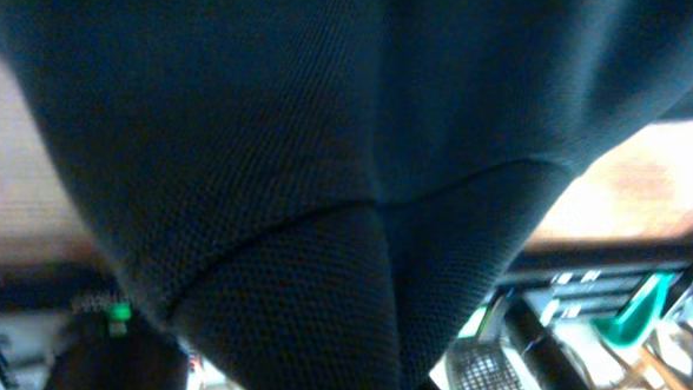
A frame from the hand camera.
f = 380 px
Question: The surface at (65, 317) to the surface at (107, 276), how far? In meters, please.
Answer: approximately 0.028 m

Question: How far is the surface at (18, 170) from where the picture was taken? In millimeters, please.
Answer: approximately 172 mm

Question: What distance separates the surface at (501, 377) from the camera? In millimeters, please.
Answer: approximately 266 mm

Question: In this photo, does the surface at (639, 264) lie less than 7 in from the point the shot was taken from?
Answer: no

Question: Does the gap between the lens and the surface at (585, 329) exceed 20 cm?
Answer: yes

